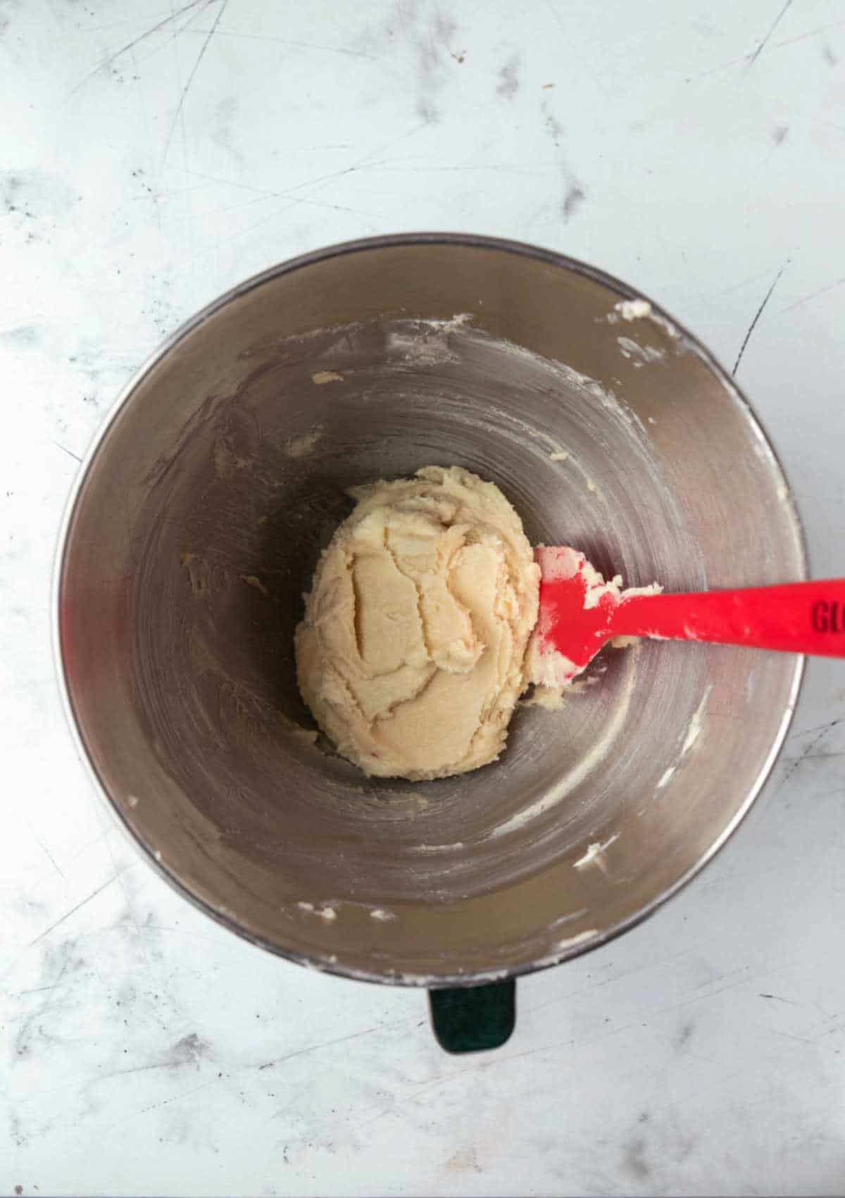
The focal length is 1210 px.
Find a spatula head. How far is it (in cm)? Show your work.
Pixel: (570, 615)
Endpoints: (561, 685), (578, 550)
Apparent size = sqrt((578 - 561)^2 + (685 - 550)^2) = 136 px
Real size: about 4.8 cm
Distance from the camera = focal length * real size / apparent size = 1210 * 4.8 / 136 = 42.7 cm
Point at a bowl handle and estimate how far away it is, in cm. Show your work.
Pixel: (474, 1015)
Endpoints: (433, 1025), (515, 1005)
Apparent size = sqrt((515 - 433)^2 + (1025 - 1005)^2) = 84 px
Real size: about 2.6 cm
Distance from the camera = focal length * real size / apparent size = 1210 * 2.6 / 84 = 37.5 cm
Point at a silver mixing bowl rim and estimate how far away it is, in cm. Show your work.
Pixel: (105, 430)
Endpoints: (387, 239), (417, 981)
Apparent size = sqrt((417 - 387)^2 + (981 - 239)^2) = 743 px
Real size: about 20.7 cm
Distance from the camera = focal length * real size / apparent size = 1210 * 20.7 / 743 = 33.7 cm
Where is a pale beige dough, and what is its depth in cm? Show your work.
Pixel: (421, 627)
Endpoints: (392, 775), (452, 466)
Apparent size = sqrt((452 - 392)^2 + (775 - 466)^2) = 315 px
Real size: about 11.3 cm
Distance from the camera = focal length * real size / apparent size = 1210 * 11.3 / 315 = 43.4 cm
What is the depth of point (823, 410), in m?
0.45
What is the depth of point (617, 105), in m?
0.44
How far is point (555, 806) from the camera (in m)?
0.41
